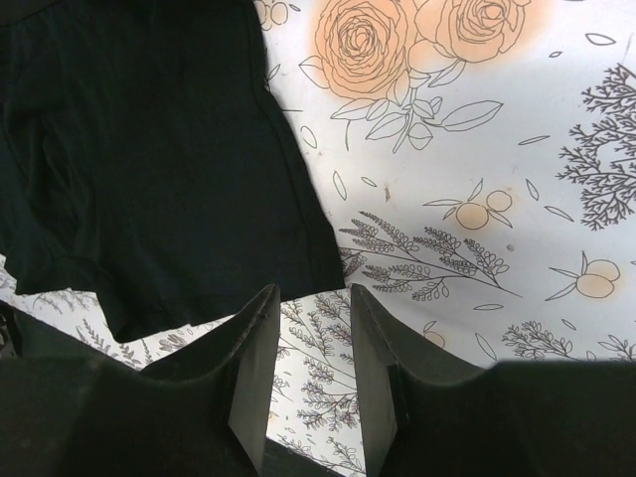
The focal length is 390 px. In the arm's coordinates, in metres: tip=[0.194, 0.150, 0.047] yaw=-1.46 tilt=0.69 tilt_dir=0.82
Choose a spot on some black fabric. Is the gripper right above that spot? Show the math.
Black fabric: at (157, 191)
Going straight down, the gripper lands at: (353, 260)
Error right in the image ≈ -0.114 m
Error up in the image ≈ 0.021 m
Image right, in the arm's axes = (cos(yaw), sin(yaw)) = (cos(-1.46), sin(-1.46)) = (0.111, -0.994)
Image up, in the arm's axes = (-sin(yaw), cos(yaw)) = (0.994, 0.111)
Move = error right × image right + error up × image up = -0.114 × (0.111, -0.994) + 0.021 × (0.994, 0.111) = (0.008, 0.116) m
New position = tip + move = (0.194, 0.150) + (0.008, 0.116) = (0.202, 0.266) m
Distance to move = √(0.008² + 0.116²) = 0.116 m
Lined up (within 0.02 m)? 0.116 ≥ 0.02, so no
